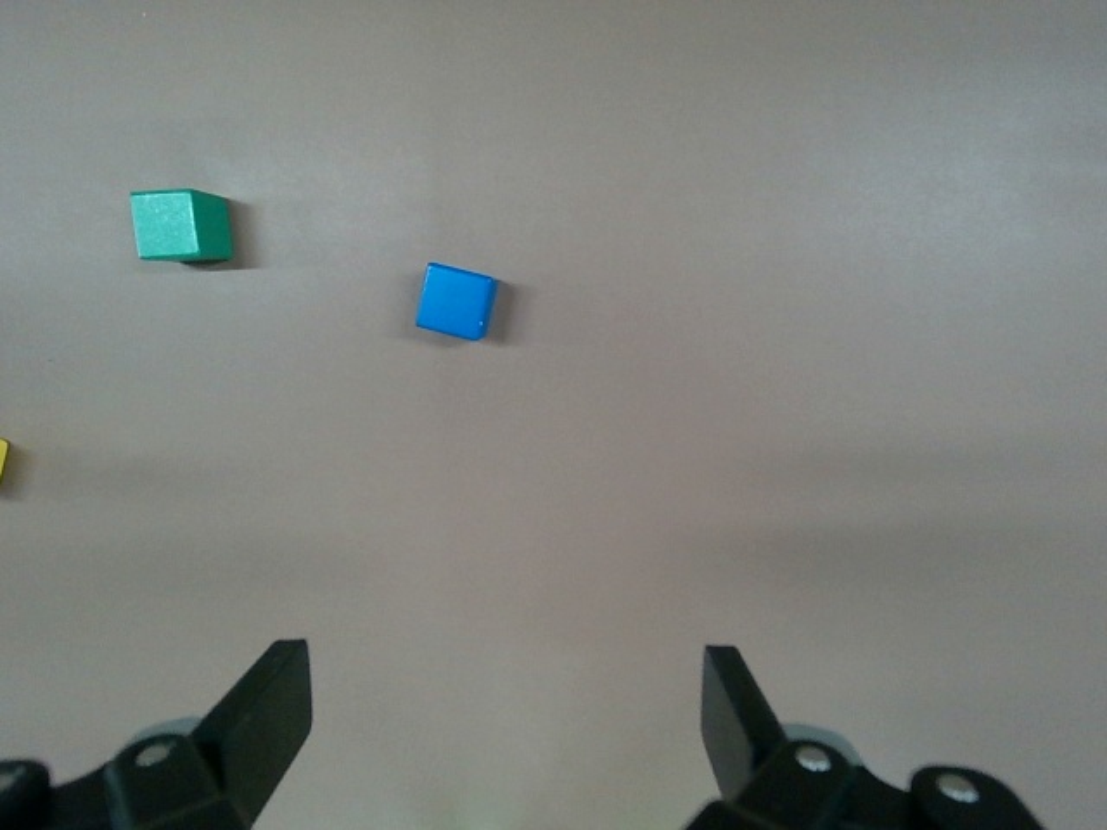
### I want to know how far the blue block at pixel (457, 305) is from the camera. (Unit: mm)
505

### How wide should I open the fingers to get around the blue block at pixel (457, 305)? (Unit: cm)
5.5

